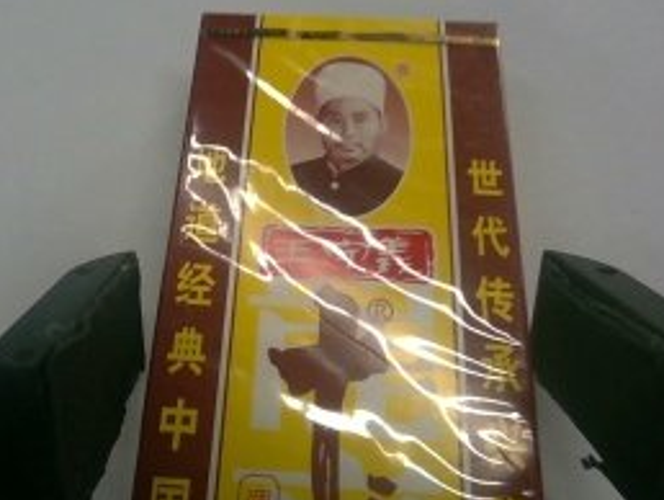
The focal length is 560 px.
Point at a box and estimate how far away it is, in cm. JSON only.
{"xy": [338, 447], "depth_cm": 7.6}
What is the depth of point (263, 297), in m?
0.098
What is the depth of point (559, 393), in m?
0.086
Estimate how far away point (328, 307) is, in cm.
9.7
